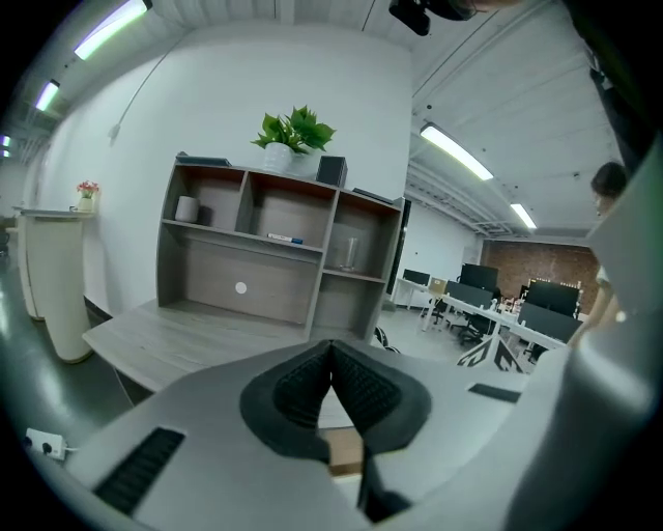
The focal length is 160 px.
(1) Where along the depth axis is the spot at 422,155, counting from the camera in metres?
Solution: 1.93
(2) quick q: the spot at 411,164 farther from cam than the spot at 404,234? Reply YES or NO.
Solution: NO
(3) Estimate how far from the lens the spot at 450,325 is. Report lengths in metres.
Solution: 2.88
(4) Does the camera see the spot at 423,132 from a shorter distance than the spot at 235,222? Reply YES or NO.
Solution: NO
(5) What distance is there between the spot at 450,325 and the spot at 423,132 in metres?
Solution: 3.67
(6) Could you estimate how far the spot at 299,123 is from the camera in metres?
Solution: 0.41
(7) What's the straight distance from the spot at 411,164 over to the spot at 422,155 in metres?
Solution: 0.23
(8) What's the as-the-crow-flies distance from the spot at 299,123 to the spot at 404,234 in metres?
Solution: 3.60
